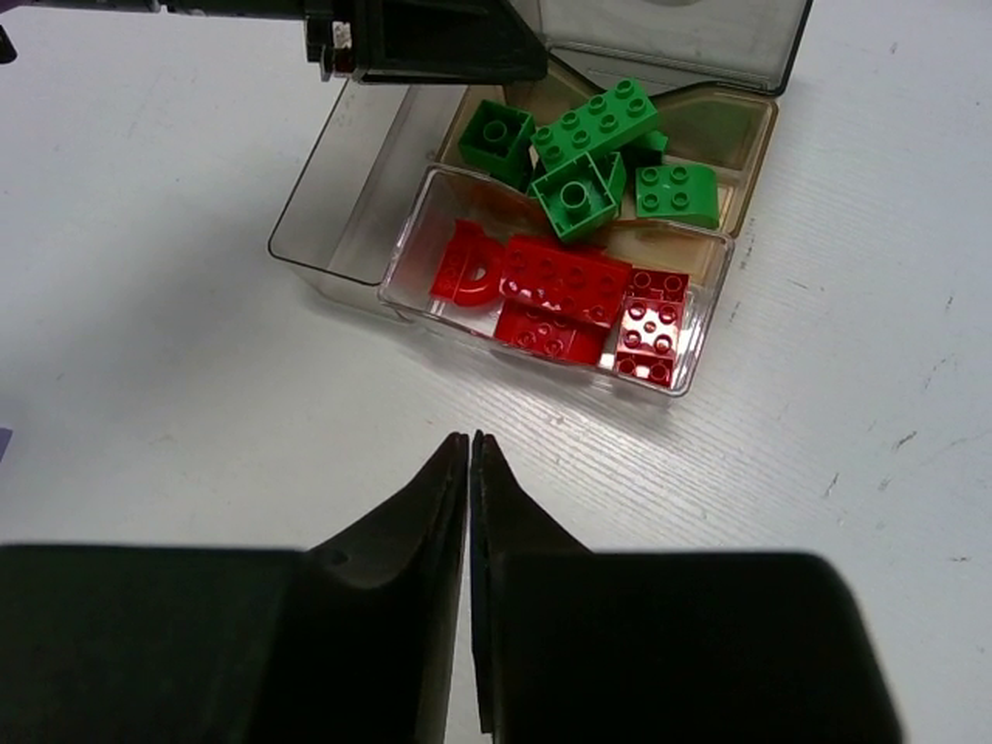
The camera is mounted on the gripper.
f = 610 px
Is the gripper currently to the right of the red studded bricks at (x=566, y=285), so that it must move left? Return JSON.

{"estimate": false}

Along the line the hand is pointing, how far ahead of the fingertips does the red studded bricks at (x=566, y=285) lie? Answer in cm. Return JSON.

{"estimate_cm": 15.3}

